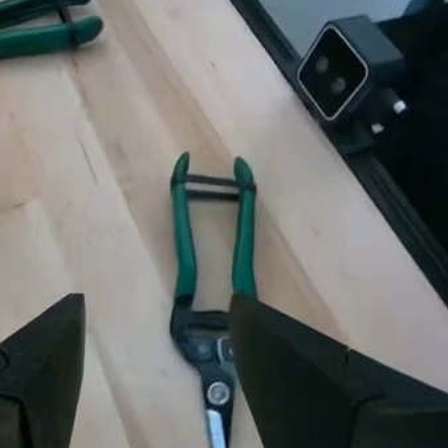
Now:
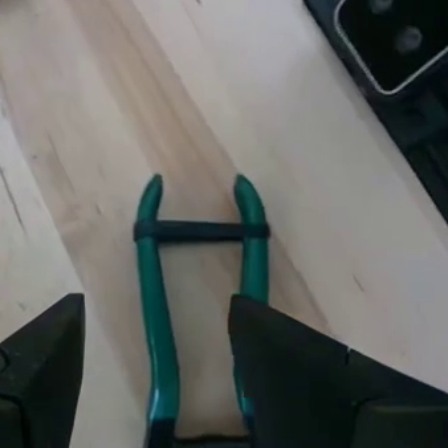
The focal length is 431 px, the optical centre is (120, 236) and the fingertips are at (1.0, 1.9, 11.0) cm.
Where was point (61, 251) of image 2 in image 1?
[120, 198]
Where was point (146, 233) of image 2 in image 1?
[179, 181]
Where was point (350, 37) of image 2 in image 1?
[306, 87]
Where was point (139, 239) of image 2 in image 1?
[174, 186]
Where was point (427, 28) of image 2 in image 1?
[348, 78]
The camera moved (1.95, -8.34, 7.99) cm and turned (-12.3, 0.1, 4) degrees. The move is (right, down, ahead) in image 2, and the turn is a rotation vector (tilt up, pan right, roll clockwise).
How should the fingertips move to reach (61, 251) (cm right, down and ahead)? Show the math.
Match in image 1: (120, 198)
Lens distortion: small
With the camera's turn undone = (120, 198) rotated by (12.3, -0.1, -4) degrees = (113, 102)
Parallax in y = 102 − 251 = -149 px
Pixels from centre = 102 − 236 = -134 px
Depth = (focal length × move down − pixels from centre × move ahead) / parallax = (431 × (-8.34) − (-134) × 7.99) / (-149) = (-3594.54 − (-1070.66)) / (-149) = -2523.88 / (-149) = 16.9 cm
Right of the camera = (x − centre x) × depth / focal length = (61 − 120) × 16.9 / 431 = -2.3 cm
Down from the camera = (y − centre y) × depth / focal length = (251 − 236) × 16.9 / 431 = 0.6 cm
Offset = (right, down, depth) − fingertips = (-2.3, 0.6, 16.9) − (1.0, 1.9, 11.0) = (-3.3, -1.3, 5.9) cm
Between the fingers? no
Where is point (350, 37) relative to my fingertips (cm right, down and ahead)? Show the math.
Match in image 1: (306, 87)
Lens distortion: small
With the camera's turn undone = (306, 87) rotated by (12.3, -0.1, -4) degrees = (310, -41)
Parallax in y = -41 − 37 = -78 px
Pixels from centre = -41 − 236 = -277 px
Depth = (focal length × move down − pixels from centre × move ahead) / parallax = (431 × (-8.34) − (-277) × 7.99) / (-78) = (-3594.54 − (-2213.23)) / (-78) = -1381.31 / (-78) = 17.7 cm
Right of the camera ≈ 9.6 cm
Down from the camera ≈ -8.3 cm
Offset = (right, down, depth) − fingertips = (9.6, -8.3, 17.7) − (1.0, 1.9, 11.0) = (8.6, -10.2, 6.7) cm
Between the fingers? no
